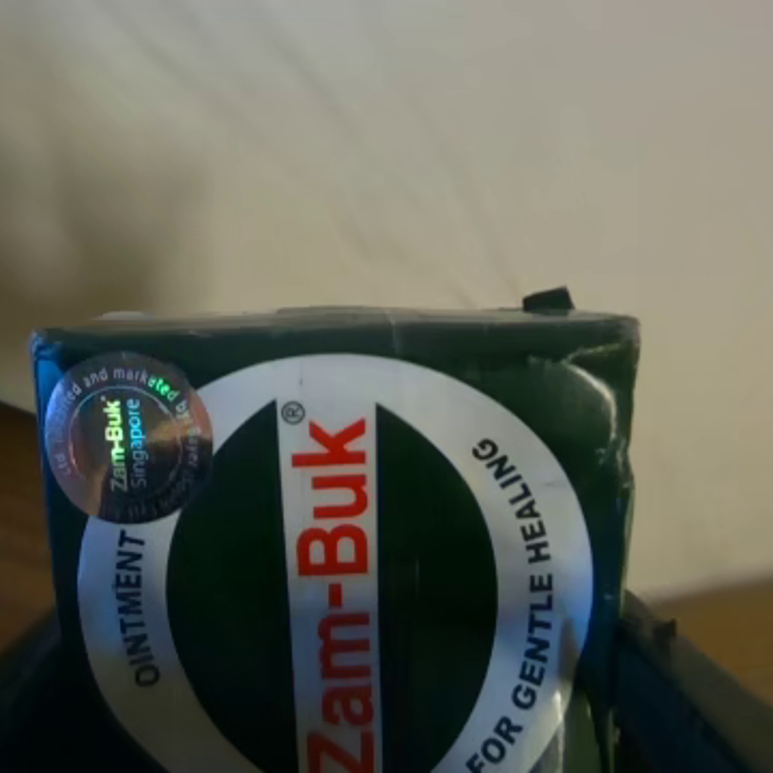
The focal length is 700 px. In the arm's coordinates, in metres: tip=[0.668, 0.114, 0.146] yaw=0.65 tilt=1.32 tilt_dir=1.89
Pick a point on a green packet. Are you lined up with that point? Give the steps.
Green packet: at (338, 473)
Spot straight below the gripper: (318, 638)
Offset right in the picture ≈ -0.027 m (measured parallel to the ground, though from here the point appears right of the landing spot)
Offset up in the picture ≈ 0.003 m
Picture right, in the arm's axes = (cos(yaw), sin(yaw)) = (cos(0.65), sin(0.65)) = (0.796, 0.605)
Picture up, in the arm's axes = (-sin(yaw), cos(yaw)) = (-0.605, 0.796)
Move = offset right × picture right + offset up × picture up = -0.027 × (0.796, 0.605) + 0.003 × (-0.605, 0.796) = (-0.023, -0.014) m
Target = tip + move = (0.668, 0.114) + (-0.023, -0.014) = (0.645, 0.100) m
Length of the move = √((-0.023)² + (-0.014)²) = 0.027 m
Lined up (within 0.02 m)? 0.027 ≥ 0.02, so no
